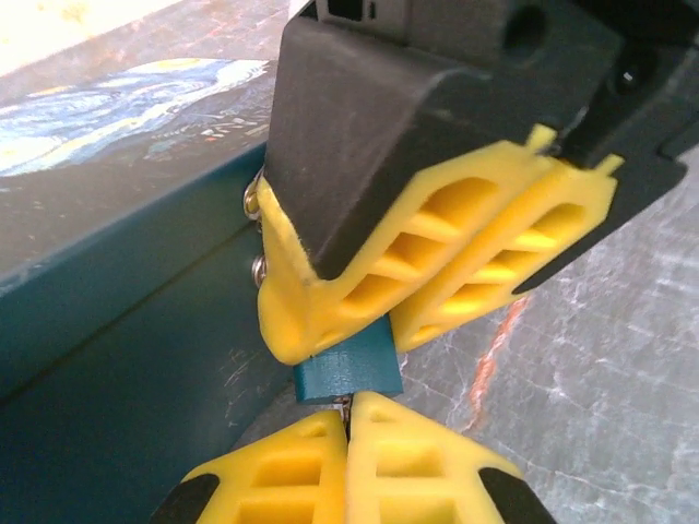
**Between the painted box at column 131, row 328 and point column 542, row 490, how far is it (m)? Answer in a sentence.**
Going straight from point column 542, row 490 to the painted box at column 131, row 328 covers 0.129 metres.

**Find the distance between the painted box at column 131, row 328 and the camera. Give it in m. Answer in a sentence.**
The painted box at column 131, row 328 is at a depth of 0.087 metres.

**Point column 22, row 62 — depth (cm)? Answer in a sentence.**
From the lens, point column 22, row 62 is about 44.1 centimetres away.

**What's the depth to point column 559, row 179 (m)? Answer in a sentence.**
Looking through the camera, point column 559, row 179 is about 0.065 metres away.

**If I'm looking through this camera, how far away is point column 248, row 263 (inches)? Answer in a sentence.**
Point column 248, row 263 has a depth from the camera of 4.4 inches.

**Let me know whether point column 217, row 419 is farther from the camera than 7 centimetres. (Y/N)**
Y

